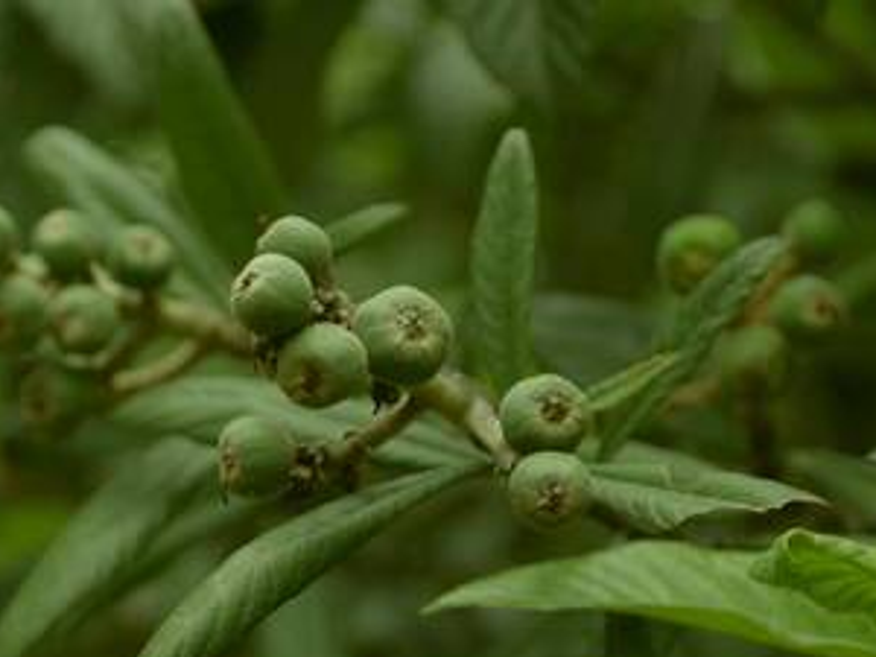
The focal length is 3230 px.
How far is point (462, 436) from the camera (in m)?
0.576
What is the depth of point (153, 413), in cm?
61.3
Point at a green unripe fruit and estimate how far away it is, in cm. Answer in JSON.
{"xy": [322, 366], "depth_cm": 52.2}
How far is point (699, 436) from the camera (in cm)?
65.2
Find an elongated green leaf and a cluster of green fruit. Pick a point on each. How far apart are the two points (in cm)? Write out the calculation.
Elongated green leaf: pixel (252, 597), depth ≈ 52.6 cm
Cluster of green fruit: pixel (319, 348), depth ≈ 52.2 cm
Gap in the image plane ≈ 4.2 cm
Depth gap = 52.6 − 52.2 = 0.4 cm
Straight-line distance = √(gap in the image plane² + depth gap²) = √(4.2² + 0.4²) = 4.2 cm
